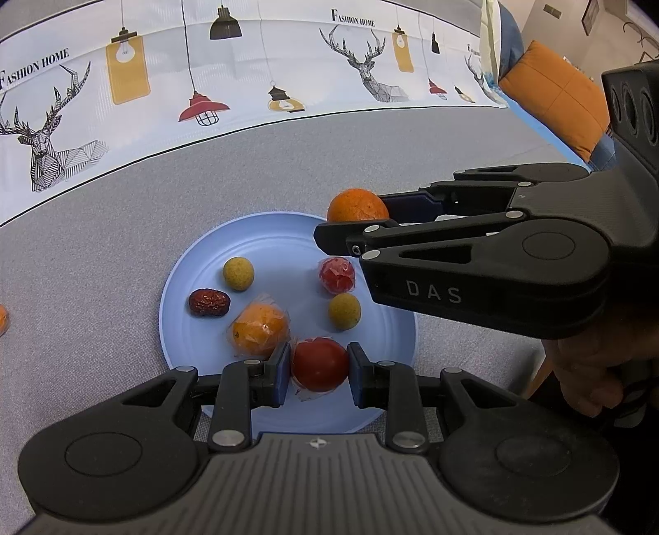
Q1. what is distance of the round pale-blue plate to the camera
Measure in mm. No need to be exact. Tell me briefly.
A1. It's roughly 229 mm from the lens.

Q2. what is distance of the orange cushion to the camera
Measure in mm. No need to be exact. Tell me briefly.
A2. It's roughly 836 mm from the lens.

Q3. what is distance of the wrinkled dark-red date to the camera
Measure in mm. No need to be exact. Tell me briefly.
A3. It's roughly 222 mm from the lens.

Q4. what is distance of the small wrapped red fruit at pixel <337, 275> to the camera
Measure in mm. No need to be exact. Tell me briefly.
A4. It's roughly 253 mm from the lens.

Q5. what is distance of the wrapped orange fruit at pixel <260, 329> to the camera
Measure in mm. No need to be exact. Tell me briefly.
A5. It's roughly 199 mm from the lens.

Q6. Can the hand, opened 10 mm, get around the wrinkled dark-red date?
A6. nope

